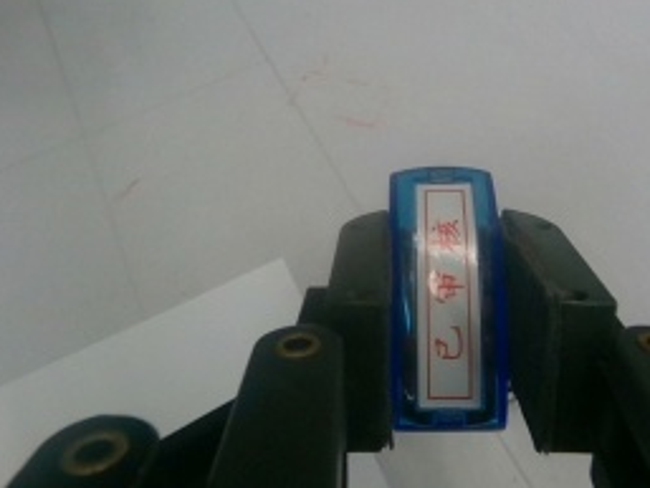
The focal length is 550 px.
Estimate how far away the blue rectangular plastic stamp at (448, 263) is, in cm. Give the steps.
Real size ≈ 4.3 cm
Opposite edges: (447, 167), (451, 428)
Size in pixels = √((451 - 447)² + (428 - 167)²) = 261 px
Distance from the camera = focal length · real size / size in pixels = 550 · 4.3 / 261 = 9.1 cm
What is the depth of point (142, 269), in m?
0.216
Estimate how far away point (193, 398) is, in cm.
19.0
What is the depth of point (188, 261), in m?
0.216
